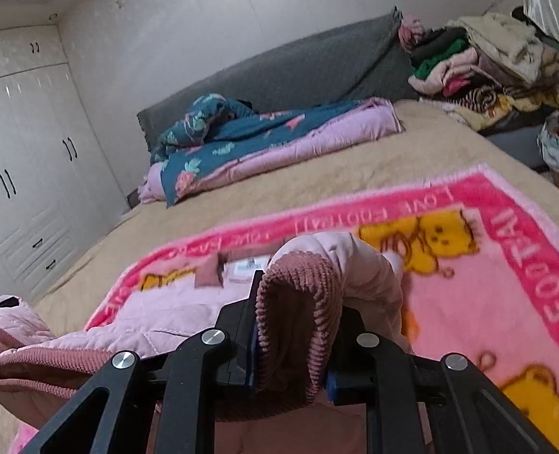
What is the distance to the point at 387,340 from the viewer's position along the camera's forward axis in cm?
7.7

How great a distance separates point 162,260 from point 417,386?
32.64 inches

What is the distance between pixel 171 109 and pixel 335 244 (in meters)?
2.371

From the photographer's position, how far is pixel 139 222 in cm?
146.1

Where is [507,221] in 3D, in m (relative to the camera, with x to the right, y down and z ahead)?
(0.398, -0.003, 0.400)

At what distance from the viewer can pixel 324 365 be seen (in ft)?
0.253

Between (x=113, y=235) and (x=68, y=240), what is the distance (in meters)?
1.158

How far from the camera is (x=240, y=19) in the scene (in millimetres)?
1832

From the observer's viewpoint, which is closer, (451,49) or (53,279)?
(451,49)

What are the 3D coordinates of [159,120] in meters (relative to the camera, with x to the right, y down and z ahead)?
(-0.991, -0.850, 2.145)

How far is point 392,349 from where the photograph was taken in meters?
0.073

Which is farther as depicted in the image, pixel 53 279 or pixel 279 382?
pixel 53 279

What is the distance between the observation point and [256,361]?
0.253 ft

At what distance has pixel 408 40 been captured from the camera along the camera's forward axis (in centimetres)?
145.0

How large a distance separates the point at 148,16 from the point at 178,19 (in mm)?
336

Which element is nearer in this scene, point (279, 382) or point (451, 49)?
point (279, 382)

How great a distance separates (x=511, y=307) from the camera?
0.283 meters

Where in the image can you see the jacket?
(158, 316)
